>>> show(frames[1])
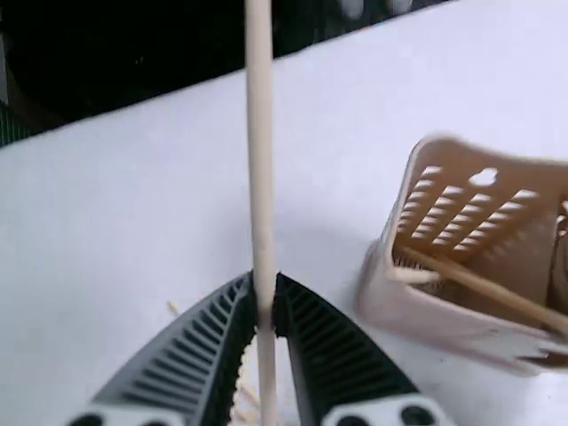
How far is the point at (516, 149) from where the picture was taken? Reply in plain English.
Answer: 34.1 cm, roughly.
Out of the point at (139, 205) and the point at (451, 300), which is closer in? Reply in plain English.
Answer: the point at (451, 300)
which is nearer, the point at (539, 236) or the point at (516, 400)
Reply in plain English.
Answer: Going with the point at (539, 236).
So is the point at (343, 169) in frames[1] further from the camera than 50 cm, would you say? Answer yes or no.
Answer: no
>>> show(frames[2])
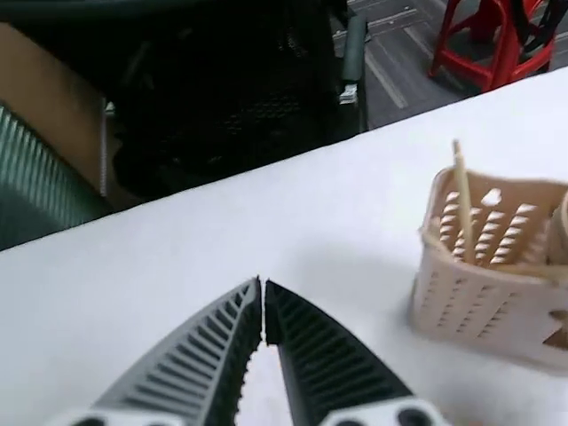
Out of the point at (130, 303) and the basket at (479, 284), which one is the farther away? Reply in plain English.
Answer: the point at (130, 303)
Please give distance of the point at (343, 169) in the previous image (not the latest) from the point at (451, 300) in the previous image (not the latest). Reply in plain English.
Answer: Straight line: 13.6 cm.
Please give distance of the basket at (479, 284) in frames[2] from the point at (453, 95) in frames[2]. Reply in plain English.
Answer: Looks like 130.4 cm.
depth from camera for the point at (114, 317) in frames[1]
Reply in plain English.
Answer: It's about 32.7 cm away.
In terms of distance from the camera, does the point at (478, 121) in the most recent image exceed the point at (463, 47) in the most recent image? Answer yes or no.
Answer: no
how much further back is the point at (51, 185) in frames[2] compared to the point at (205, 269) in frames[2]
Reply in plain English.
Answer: Just about 58.0 cm.
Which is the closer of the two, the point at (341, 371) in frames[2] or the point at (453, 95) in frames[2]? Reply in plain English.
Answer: The point at (341, 371) in frames[2] is in front.
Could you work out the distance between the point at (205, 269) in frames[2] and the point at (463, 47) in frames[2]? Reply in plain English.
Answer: approx 143.8 cm
